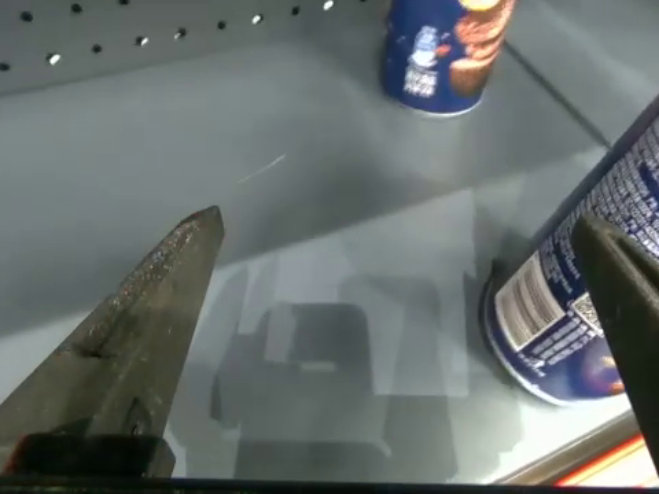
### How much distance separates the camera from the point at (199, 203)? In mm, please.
approx. 226 millimetres

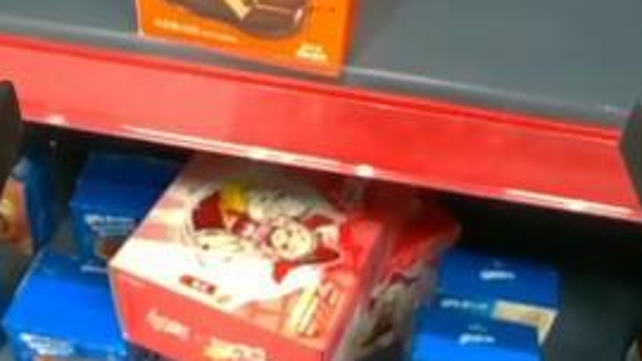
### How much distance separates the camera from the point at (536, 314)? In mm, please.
approx. 631 millimetres

